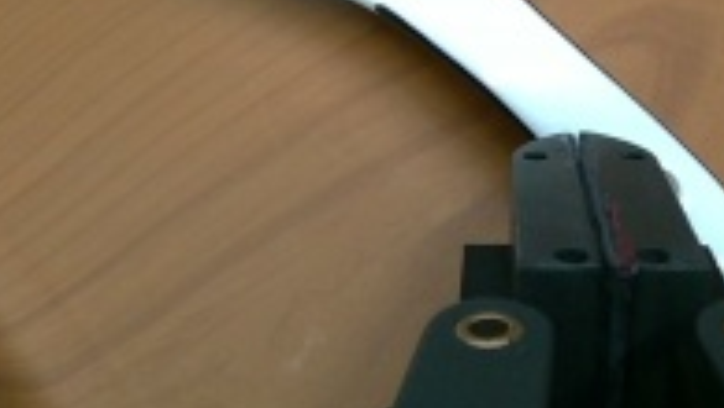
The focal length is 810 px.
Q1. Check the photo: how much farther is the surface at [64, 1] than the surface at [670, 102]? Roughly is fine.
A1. Around 3 cm, I think.

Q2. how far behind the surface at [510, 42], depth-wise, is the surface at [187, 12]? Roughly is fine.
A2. by 3 cm

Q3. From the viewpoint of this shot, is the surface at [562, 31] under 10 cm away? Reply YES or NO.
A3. NO

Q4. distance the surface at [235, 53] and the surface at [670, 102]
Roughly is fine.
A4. It comes to 9 cm.

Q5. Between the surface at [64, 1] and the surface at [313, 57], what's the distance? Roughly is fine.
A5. Looks like 5 cm.

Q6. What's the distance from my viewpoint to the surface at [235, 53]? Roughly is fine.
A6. The camera is 17 cm from the surface at [235, 53].

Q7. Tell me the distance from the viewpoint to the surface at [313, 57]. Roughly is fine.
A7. Estimated at 17 cm.

